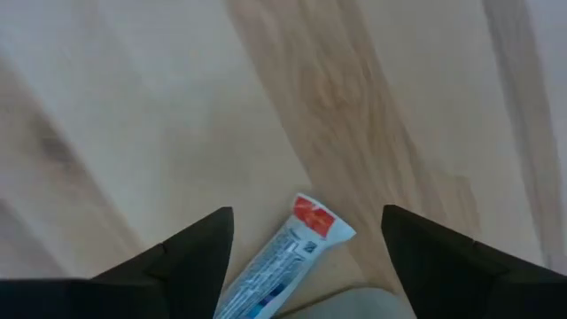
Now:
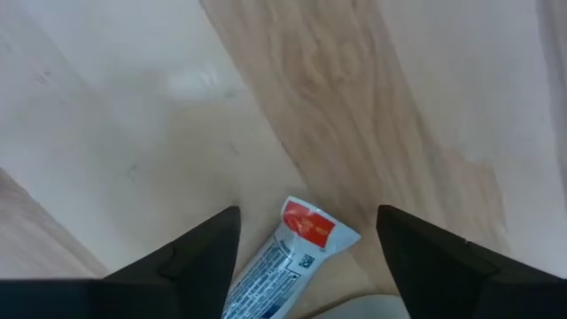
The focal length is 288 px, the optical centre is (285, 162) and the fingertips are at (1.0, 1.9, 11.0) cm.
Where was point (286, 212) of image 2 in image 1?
[296, 205]
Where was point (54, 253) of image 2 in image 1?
[104, 229]
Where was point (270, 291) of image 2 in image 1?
[278, 270]
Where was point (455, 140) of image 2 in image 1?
[437, 157]
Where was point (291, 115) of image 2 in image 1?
[303, 128]
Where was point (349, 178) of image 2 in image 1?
[347, 181]
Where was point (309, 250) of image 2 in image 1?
[313, 238]
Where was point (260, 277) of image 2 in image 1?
[272, 258]
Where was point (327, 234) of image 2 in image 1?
[328, 226]
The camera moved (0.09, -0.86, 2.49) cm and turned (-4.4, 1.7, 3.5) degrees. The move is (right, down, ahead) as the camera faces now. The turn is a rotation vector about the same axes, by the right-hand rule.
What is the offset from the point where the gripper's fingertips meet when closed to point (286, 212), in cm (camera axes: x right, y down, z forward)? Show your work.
In image 1: (296, 205)
Lens distortion: small
Corrected for the turn = (296, 205) rotated by (4.4, -1.7, -3.5) degrees = (289, 182)
Shift in y = 182 − 212 = -30 px
Pixels from centre = 182 − 162 = 20 px
Depth = (focal length × move down − pixels from centre × move ahead) / shift = (288 × (-0.86) − 20 × 2.49) / (-30) = (-247.68 − 49.8) / (-30) = -297.48 / (-30) = 9.9 cm
Right of the camera = (x − centre x) × depth / focal length = (286 − 285) × 9.9 / 288 = 0.0 cm
Down from the camera = (y − centre y) × depth / focal length = (212 − 162) × 9.9 / 288 = 1.7 cm
From the fingertips = (right, down, depth) − fingertips = (0.0, 1.7, 9.9) − (1.0, 1.9, 11.0) = (-1.0, -0.2, -1.1) cm
Is that point where the fingertips would close? yes
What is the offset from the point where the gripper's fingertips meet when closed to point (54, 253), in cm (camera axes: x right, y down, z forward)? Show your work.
In image 1: (104, 229)
Lens distortion: small
Corrected for the turn = (104, 229) rotated by (4.4, -1.7, -3.5) degrees = (99, 218)
Shift in x = 99 − 54 = 45 px
Pixels from centre = 99 − 285 = -186 px
Depth = (focal length × move right − pixels from centre × move ahead) / shift = (288 × 0.09 − (-186) × 2.49) / 45 = (25.92 − (-463.14)) / 45 = 489.06 / 45 = 10.9 cm
Right of the camera ≈ -8.9 cm
Down from the camera ≈ 3.5 cm
From the fingertips = (right, down, depth) − fingertips = (-8.9, 3.5, 10.9) − (1.0, 1.9, 11.0) = (-9.9, 1.6, -0.1) cm
Is that point where the fingertips would close? no
